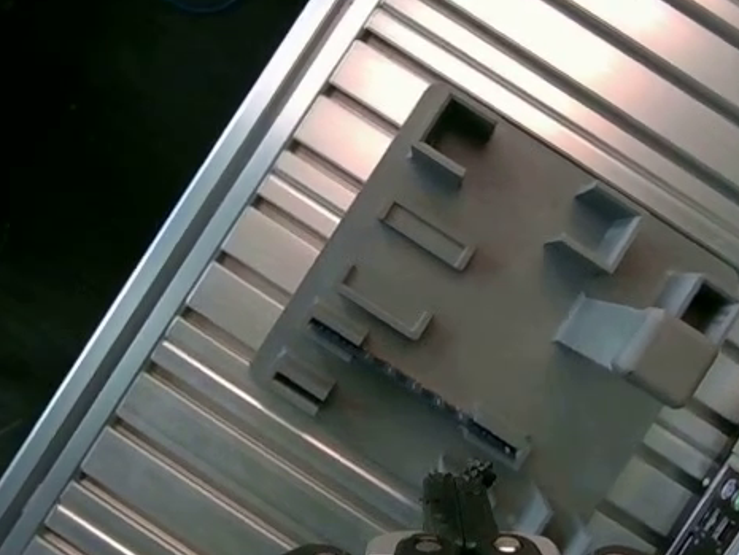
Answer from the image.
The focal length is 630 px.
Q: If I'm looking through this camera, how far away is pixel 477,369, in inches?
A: Roughly 14.4in.
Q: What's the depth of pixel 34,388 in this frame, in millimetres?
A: Roughly 1240mm.
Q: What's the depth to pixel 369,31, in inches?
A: Roughly 14.9in.
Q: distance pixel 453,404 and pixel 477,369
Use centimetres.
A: Roughly 2.5cm.
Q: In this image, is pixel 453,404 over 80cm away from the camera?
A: No.
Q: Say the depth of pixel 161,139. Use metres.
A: Roughly 1.208m.
